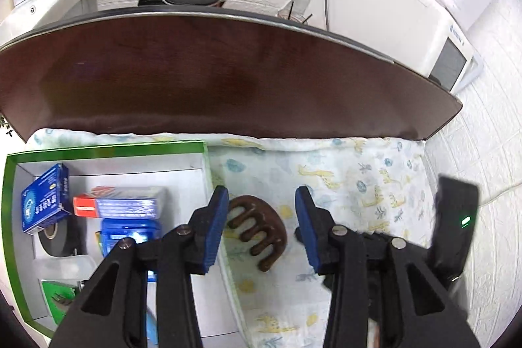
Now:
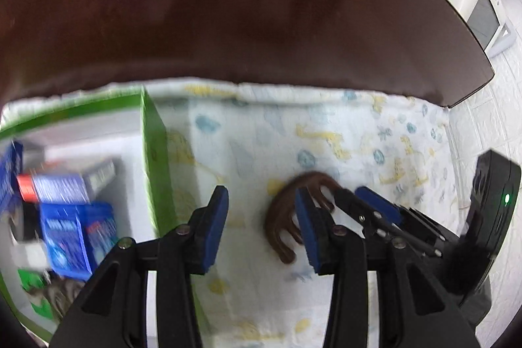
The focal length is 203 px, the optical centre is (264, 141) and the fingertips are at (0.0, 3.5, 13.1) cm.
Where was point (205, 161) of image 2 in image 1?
[235, 193]
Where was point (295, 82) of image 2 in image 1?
[298, 135]
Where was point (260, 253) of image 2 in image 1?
[277, 259]
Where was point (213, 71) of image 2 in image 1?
[240, 129]
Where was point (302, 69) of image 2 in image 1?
[302, 125]
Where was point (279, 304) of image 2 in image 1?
[294, 301]
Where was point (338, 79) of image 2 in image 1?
[328, 131]
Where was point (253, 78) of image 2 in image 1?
[268, 134]
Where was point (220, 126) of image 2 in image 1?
[245, 167]
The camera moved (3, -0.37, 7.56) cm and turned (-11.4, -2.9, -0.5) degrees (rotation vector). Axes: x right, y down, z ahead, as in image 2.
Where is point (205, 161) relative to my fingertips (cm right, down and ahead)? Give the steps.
Match in image 1: (235, 193)
Lens distortion: small
With the camera's turn undone = (235, 193) rotated by (11.4, 2.9, 0.5) degrees = (246, 151)
Parallax in x = 246 - 205 = 41 px
Pixels from centre = 246 - 264 = -18 px
Depth = (focal length * move right - pixels from centre * move ahead) / parallax = (203 * 3 - (-18) * 7.56) / 41 = (609 - (-136.08)) / 41 = 745.08 / 41 = 18.2 cm
Right of the camera ≈ -5.5 cm
Down from the camera ≈ 1.9 cm
Offset = (right, down, depth) - fingertips = (-5.5, 1.9, 18.2) - (0.0, 3.5, 13.1) = (-5.5, -1.6, 5.1) cm
Between the fingers? no
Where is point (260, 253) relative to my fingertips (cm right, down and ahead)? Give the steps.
Match in image 1: (277, 259)
Lens distortion: too large to triangulate
Depth ≈ 16.7 cm
Right of the camera ≈ -0.4 cm
Down from the camera ≈ 10.4 cm
Offset = (right, down, depth) - fingertips = (-0.4, 10.4, 16.7) - (0.0, 3.5, 13.1) = (-0.4, 6.9, 3.6) cm
Between the fingers? no
